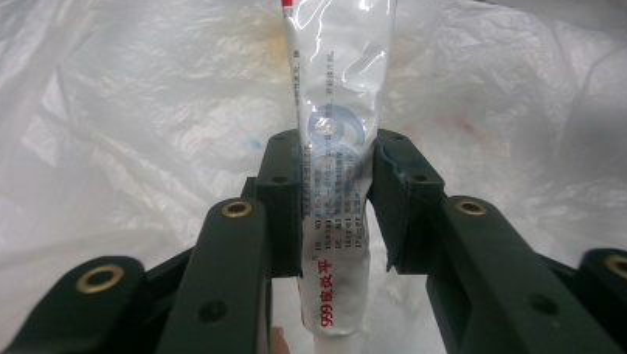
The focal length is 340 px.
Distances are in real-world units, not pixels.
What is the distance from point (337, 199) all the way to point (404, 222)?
2.2 centimetres

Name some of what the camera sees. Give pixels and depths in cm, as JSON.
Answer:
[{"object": "ointment tube", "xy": [340, 149], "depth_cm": 8.6}]

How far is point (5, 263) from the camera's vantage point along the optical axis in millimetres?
161

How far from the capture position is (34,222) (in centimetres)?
17.3

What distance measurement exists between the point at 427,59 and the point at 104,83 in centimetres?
24.3

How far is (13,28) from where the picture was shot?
0.270 m

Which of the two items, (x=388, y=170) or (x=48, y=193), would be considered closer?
(x=388, y=170)

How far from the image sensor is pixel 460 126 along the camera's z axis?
23.3 cm

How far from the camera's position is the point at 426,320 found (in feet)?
0.512

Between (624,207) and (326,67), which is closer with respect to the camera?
(326,67)

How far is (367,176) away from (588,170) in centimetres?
20.6

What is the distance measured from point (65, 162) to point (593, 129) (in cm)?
34.5

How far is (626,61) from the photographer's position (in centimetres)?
25.5

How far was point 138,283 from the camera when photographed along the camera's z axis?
0.059 m

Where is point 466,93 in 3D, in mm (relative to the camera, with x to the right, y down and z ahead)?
(116, -63, 253)

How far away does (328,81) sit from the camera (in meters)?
0.083

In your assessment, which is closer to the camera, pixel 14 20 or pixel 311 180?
pixel 311 180

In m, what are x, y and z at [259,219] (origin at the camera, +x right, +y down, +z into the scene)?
(-0.011, 0.009, 0.072)
